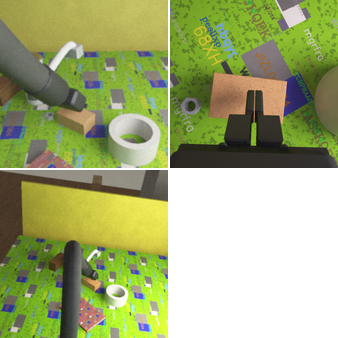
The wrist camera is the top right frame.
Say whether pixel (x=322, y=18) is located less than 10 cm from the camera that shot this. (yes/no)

no

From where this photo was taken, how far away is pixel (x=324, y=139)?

17.9 cm.

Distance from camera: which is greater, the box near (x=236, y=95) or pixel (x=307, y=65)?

I'd go with pixel (x=307, y=65).

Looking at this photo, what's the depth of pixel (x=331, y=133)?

I'd estimate 18.0 cm.

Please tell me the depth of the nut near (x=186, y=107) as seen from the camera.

About 16.0 cm from the camera.

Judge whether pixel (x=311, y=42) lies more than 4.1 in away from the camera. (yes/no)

yes

